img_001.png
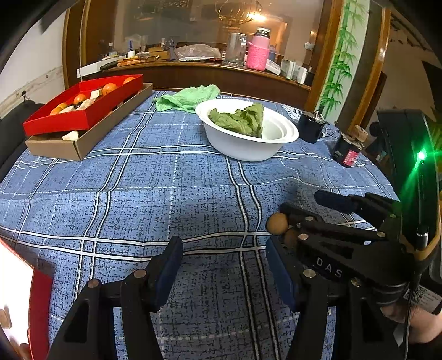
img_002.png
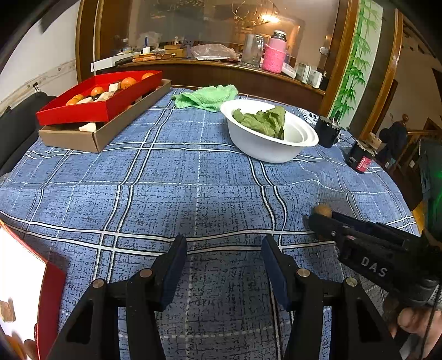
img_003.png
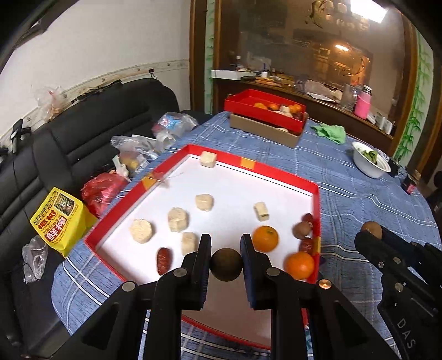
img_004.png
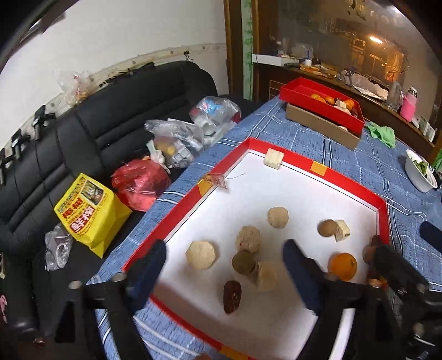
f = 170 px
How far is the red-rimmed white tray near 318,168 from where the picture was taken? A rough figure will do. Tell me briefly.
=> It's about 0.23 m away.
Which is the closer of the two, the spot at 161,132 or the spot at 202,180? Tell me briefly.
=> The spot at 202,180, I think.
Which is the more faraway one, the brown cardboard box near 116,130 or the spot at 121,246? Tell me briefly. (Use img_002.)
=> The brown cardboard box near 116,130 is further.
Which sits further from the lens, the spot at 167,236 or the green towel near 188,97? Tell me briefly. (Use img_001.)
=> It would be the green towel near 188,97.
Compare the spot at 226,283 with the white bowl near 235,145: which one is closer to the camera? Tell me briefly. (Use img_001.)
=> Pretty sure it's the spot at 226,283.
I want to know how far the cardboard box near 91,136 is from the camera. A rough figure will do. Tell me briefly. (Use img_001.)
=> It's about 0.20 m away.
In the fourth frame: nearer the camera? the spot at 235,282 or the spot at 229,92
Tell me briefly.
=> The spot at 235,282 is closer to the camera.
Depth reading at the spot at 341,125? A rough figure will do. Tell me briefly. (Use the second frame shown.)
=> I'd estimate 0.68 m.
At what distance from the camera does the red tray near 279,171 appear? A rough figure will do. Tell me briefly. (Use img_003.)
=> Maybe 0.29 m.
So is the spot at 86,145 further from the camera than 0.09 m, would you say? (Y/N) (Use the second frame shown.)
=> Y
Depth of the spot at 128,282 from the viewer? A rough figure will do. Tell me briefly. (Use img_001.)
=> Approximately 0.06 m.
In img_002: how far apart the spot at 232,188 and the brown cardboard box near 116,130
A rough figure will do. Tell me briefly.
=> Approximately 0.22 m.
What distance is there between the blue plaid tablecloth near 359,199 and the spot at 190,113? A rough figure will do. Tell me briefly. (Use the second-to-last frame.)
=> About 1.20 m, straight-line.
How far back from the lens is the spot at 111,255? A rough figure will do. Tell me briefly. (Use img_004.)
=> Looks like 0.18 m.
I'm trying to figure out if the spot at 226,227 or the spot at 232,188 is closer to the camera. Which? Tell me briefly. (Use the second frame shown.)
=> The spot at 226,227, it seems.
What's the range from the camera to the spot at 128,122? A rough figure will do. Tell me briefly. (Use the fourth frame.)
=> About 0.76 m.
